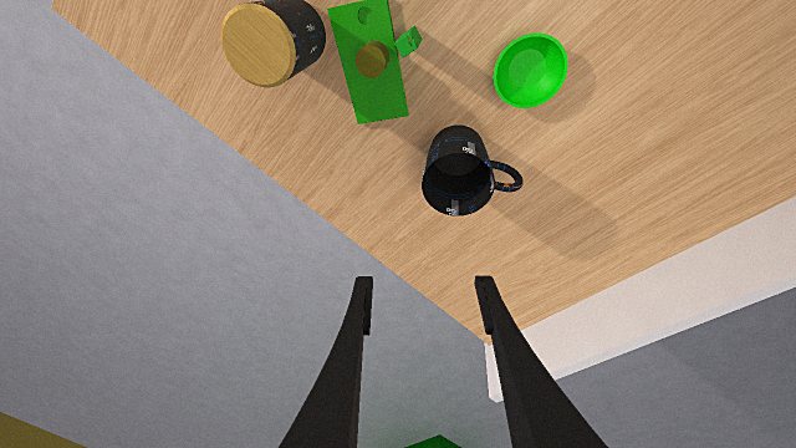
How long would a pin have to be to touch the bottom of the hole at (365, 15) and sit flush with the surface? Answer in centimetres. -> around 0.5 cm
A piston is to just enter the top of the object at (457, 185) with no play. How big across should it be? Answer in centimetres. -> around 8.1 cm
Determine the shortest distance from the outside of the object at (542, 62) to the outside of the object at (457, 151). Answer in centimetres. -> around 5.1 cm
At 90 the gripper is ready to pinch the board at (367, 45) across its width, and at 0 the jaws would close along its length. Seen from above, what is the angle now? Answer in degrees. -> around 79 degrees
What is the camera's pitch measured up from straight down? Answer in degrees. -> around 36 degrees
